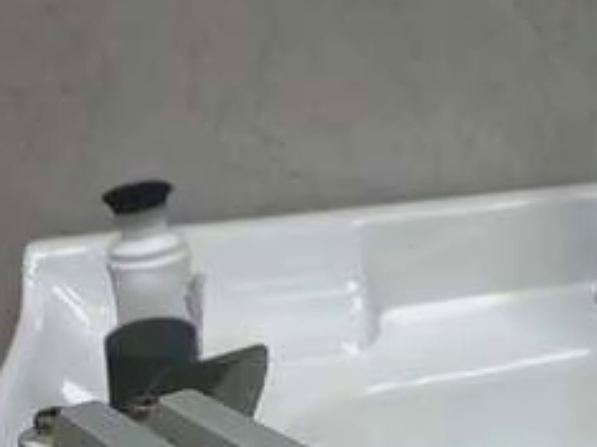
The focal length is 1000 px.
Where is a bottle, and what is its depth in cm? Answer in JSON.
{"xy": [151, 260], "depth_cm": 46.8}
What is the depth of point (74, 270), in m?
0.627
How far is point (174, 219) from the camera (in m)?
0.678
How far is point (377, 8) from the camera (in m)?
0.678
